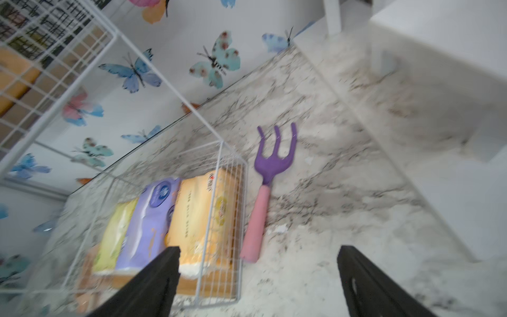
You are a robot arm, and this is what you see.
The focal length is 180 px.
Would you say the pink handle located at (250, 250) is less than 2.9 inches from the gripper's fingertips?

nope

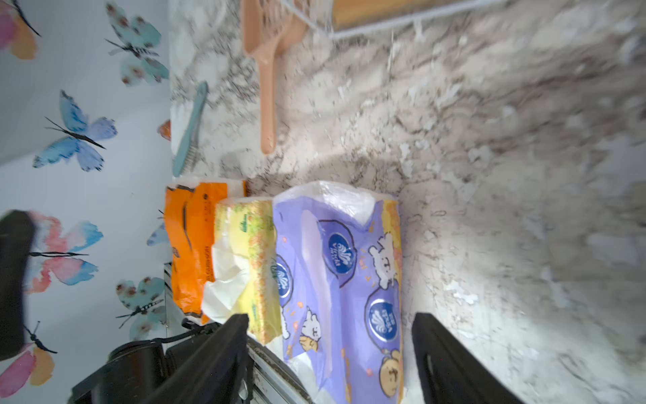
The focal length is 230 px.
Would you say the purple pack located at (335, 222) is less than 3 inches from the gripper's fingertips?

yep

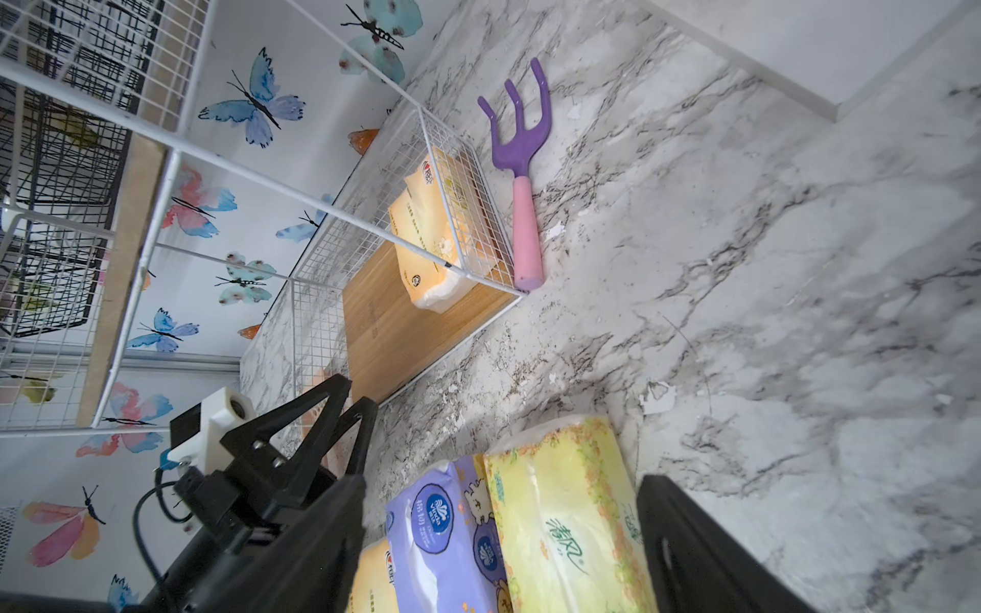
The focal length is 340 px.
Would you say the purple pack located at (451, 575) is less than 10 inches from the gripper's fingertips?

yep

